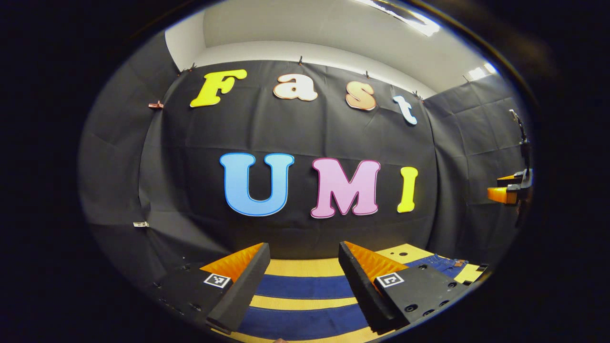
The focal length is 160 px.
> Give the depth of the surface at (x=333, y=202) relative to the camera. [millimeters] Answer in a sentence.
The surface at (x=333, y=202) appears at a camera distance of 685 mm.
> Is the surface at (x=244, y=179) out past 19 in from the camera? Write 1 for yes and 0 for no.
1
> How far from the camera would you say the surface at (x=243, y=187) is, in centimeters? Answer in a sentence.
The distance from the camera to the surface at (x=243, y=187) is 63.3 cm.
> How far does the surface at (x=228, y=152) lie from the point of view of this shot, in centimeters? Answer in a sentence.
The camera sees the surface at (x=228, y=152) at a depth of 61.9 cm.
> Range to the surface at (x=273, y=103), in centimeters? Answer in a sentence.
The estimated depth of the surface at (x=273, y=103) from the camera is 65.4 cm.
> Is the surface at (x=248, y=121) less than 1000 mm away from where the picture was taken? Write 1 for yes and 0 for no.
1
